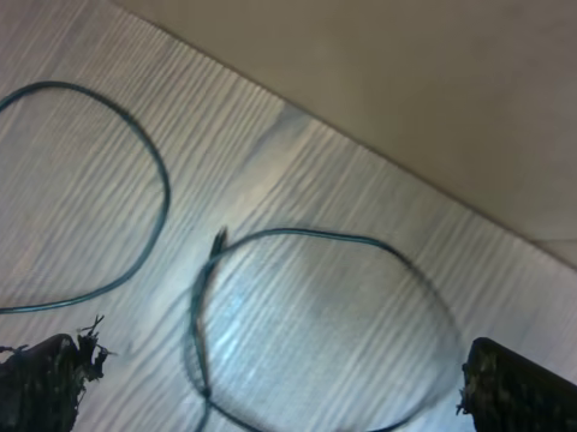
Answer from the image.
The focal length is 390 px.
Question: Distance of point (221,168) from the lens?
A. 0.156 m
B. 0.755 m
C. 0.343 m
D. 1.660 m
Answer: C

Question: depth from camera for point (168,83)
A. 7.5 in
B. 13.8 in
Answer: B

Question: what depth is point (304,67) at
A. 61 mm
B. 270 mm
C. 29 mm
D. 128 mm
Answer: B

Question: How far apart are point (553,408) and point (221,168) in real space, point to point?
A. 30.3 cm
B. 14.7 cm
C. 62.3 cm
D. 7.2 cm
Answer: A

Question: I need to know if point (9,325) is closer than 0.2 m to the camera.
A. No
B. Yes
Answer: A

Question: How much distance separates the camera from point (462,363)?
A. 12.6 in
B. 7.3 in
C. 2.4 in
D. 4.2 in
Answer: A

